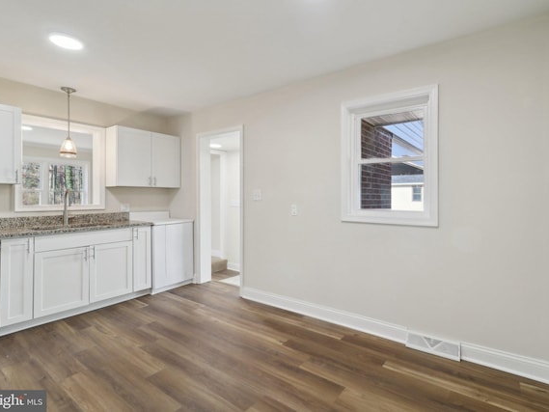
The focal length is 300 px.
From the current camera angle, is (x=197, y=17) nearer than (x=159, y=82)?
Yes

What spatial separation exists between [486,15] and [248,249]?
3153mm

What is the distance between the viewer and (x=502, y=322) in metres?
2.15

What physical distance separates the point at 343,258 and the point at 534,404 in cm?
165

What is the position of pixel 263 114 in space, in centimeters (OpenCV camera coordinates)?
(-12, -110, 362)

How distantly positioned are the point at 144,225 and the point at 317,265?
2.31 meters

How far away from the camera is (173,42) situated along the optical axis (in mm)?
2535

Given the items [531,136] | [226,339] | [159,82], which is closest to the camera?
[531,136]

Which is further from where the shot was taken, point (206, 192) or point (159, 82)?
point (206, 192)

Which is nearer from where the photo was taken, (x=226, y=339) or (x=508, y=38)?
(x=508, y=38)

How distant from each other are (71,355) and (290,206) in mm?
2340

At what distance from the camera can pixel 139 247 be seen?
3907mm

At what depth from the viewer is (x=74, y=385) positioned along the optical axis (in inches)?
82.5

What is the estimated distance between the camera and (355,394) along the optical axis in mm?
1933

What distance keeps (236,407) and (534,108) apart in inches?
110

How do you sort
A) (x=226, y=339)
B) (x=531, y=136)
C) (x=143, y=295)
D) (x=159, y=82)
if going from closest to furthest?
(x=531, y=136), (x=226, y=339), (x=159, y=82), (x=143, y=295)

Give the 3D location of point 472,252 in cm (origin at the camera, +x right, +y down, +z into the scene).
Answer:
(154, 36, 226)

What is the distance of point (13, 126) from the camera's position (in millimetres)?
3194

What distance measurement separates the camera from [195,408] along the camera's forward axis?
1.84 m

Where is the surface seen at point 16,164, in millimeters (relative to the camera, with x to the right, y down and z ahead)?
(-2647, -428, 3233)

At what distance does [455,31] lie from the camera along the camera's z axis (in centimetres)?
223

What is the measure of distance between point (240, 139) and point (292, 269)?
5.75 feet

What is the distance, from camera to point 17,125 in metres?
3.22
